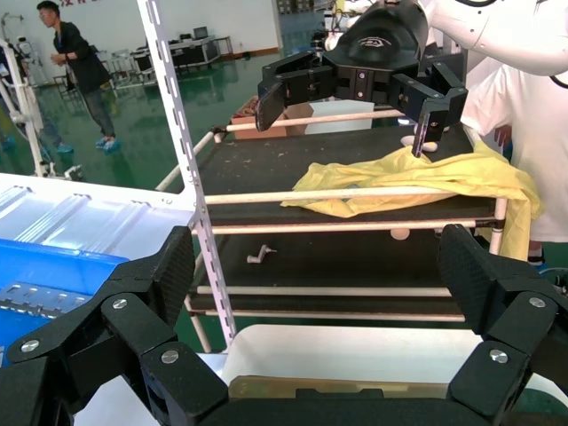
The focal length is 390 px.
the yellow cloth located at 422,172 vs the spot at 327,300 farther	The spot at 327,300
the flat tabbed metal plate located at 39,300 camera range	0.5 m
the dark cart located at 342,257 camera distance	1.5 m
the spot at 304,381 camera distance	0.6 m
